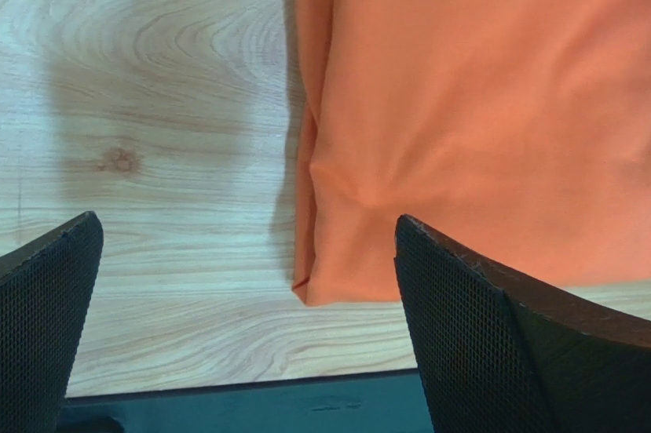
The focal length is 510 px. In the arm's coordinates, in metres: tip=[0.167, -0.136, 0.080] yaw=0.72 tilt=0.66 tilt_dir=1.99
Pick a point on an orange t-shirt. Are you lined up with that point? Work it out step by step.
Orange t-shirt: pixel (506, 122)
Spot straight below the gripper: (209, 163)
Error right in the image ≈ 0.127 m
Error up in the image ≈ 0.018 m
Image right, in the arm's axes = (cos(yaw), sin(yaw)) = (cos(0.72), sin(0.72)) = (0.752, 0.659)
Image up, in the arm's axes = (-sin(yaw), cos(yaw)) = (-0.659, 0.752)
Move = error right × image right + error up × image up = 0.127 × (0.752, 0.659) + 0.018 × (-0.659, 0.752) = (0.084, 0.097) m
Goal = tip + move = (0.167, -0.136) + (0.084, 0.097) = (0.251, -0.039) m
Length of the move = √(0.084² + 0.097²) = 0.128 m
Lined up (within 0.02 m)? 0.128 ≥ 0.02, so no
